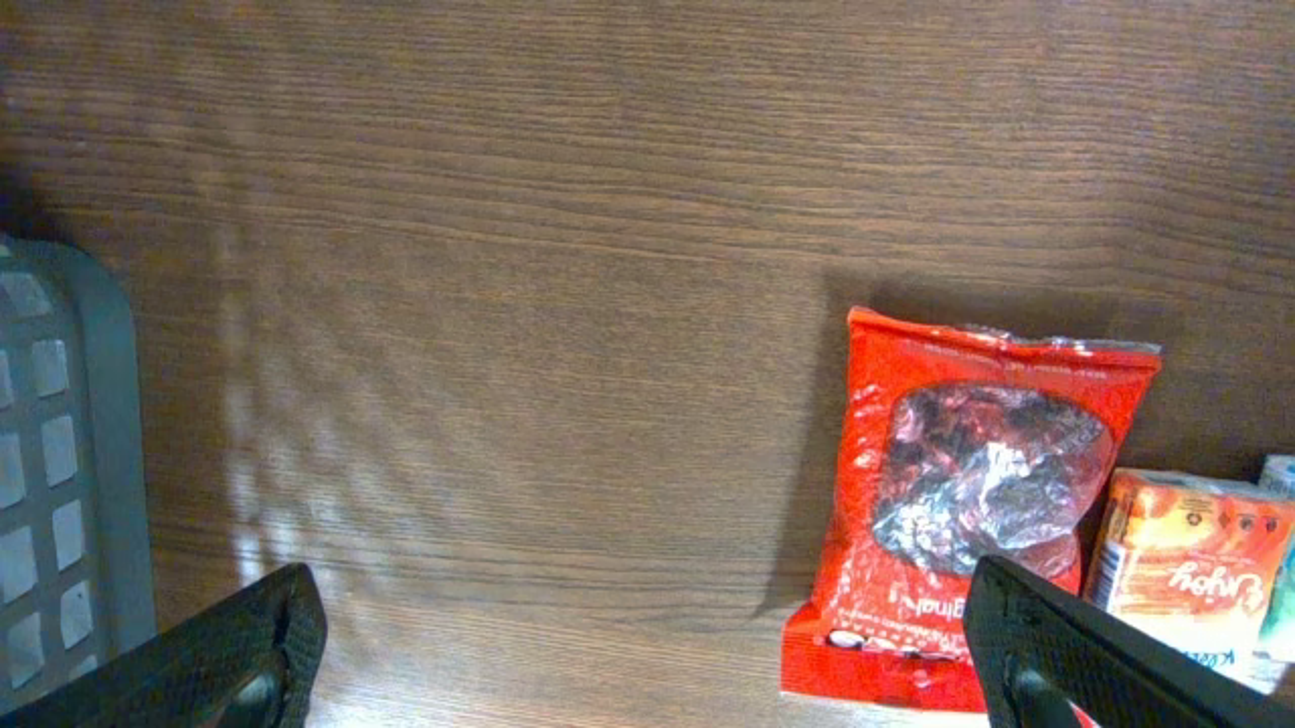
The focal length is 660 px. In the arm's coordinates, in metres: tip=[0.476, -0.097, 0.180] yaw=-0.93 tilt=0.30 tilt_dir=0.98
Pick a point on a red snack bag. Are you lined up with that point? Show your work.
Red snack bag: pixel (992, 413)
Where the gripper would land: (694, 368)
Gap right in the image ≈ 0.112 m
Gap up in the image ≈ -0.009 m
Image right, in the arm's axes = (cos(yaw), sin(yaw)) = (cos(-0.93), sin(-0.93)) = (0.598, -0.802)
Image up, in the arm's axes = (-sin(yaw), cos(yaw)) = (0.802, 0.598)
Move = gap right × image right + gap up × image up = 0.112 × (0.598, -0.802) + (-0.009) × (0.802, 0.598) = (0.060, -0.095) m
Goal = tip + move = (0.476, -0.097) + (0.060, -0.095) = (0.536, -0.192) m
Length of the move = √(0.060² + (-0.095)²) = 0.112 m
Lined up (within 0.02 m)? 0.112 ≥ 0.02, so no
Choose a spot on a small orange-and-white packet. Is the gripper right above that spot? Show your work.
Small orange-and-white packet: pixel (1194, 538)
Where the gripper would land: (694, 368)
Gap right in the image ≈ 0.188 m
Gap up in the image ≈ -0.054 m
Image right, in the arm's axes = (cos(yaw), sin(yaw)) = (cos(-0.93), sin(-0.93)) = (0.598, -0.802)
Image up, in the arm's axes = (-sin(yaw), cos(yaw)) = (0.802, 0.598)
Move = gap right × image right + gap up × image up = 0.188 × (0.598, -0.802) + (-0.054) × (0.802, 0.598) = (0.069, -0.183) m
Goal = tip + move = (0.476, -0.097) + (0.069, -0.183) = (0.545, -0.280) m
Length of the move = √(0.069² + (-0.183)²) = 0.196 m
Lined up (within 0.02 m)? 0.196 ≥ 0.02, so no
